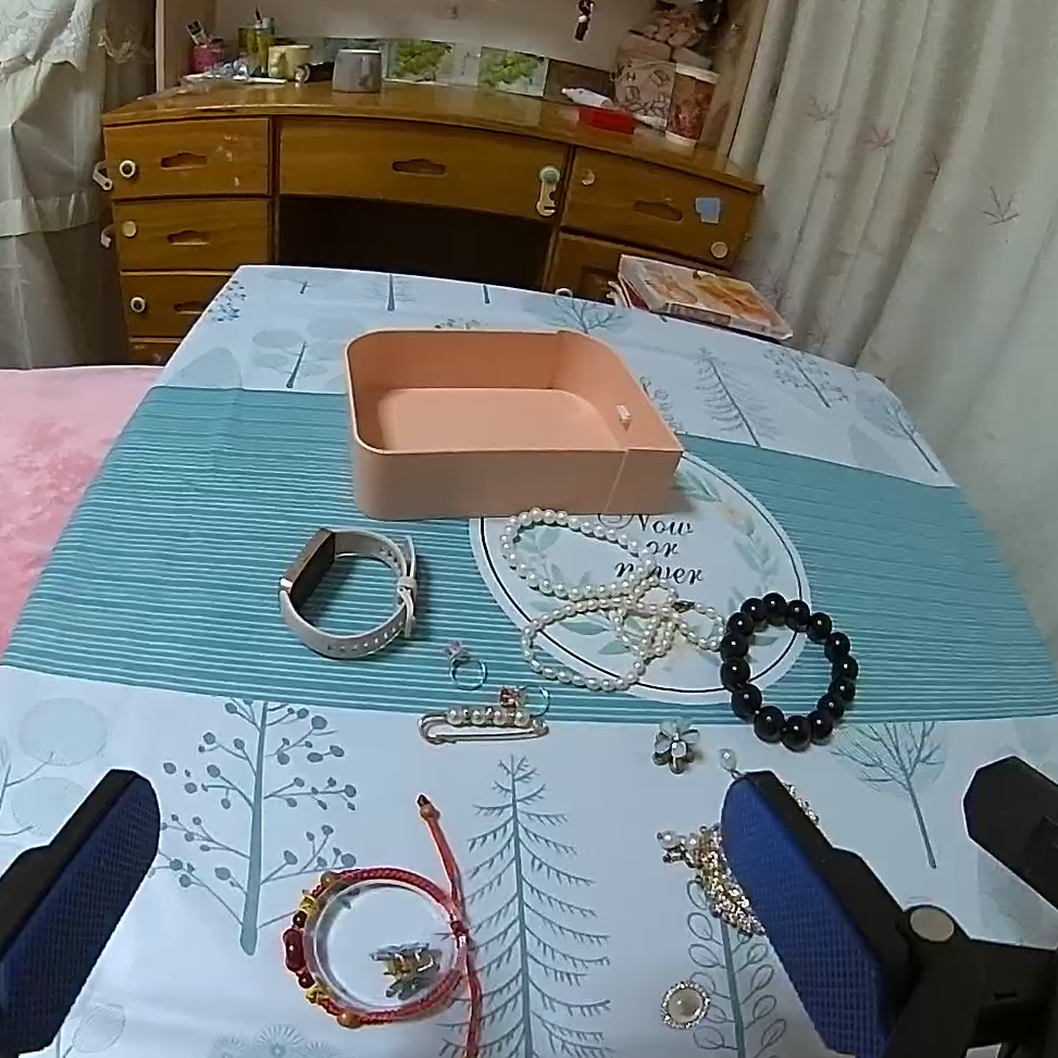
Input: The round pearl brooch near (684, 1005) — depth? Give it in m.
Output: The distance from the camera to the round pearl brooch near (684, 1005) is 0.203 m.
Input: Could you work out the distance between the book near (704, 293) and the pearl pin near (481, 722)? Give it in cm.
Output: A straight line from the book near (704, 293) to the pearl pin near (481, 722) would be 86.6 cm long.
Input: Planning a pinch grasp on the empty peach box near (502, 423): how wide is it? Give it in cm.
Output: The true width of the empty peach box near (502, 423) is 18.7 cm.
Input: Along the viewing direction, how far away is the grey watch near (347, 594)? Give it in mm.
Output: Measured from the camera, the grey watch near (347, 594) is 317 mm away.
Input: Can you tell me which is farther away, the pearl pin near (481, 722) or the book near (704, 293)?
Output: Between the book near (704, 293) and the pearl pin near (481, 722), the one that lies farther from the camera is the book.
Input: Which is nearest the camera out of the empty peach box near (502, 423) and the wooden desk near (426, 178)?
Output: Out of the empty peach box near (502, 423) and the wooden desk near (426, 178), closest to the camera is the empty peach box.
